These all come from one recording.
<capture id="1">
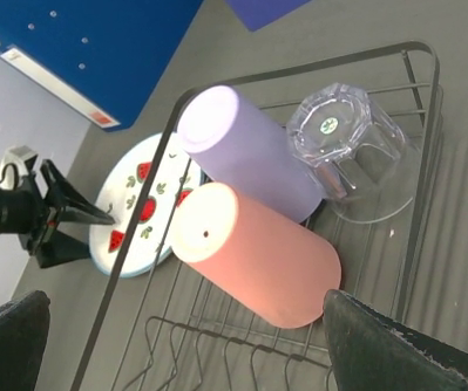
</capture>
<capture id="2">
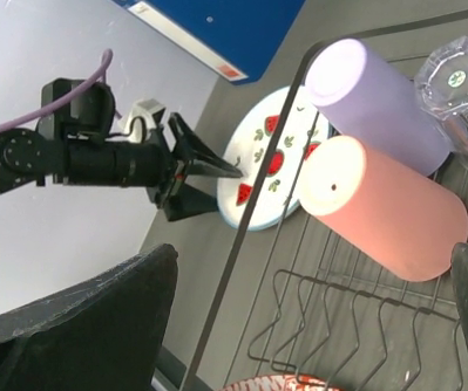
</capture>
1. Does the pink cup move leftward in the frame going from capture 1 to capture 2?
no
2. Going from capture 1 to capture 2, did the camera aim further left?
yes
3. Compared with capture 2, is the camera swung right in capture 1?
yes
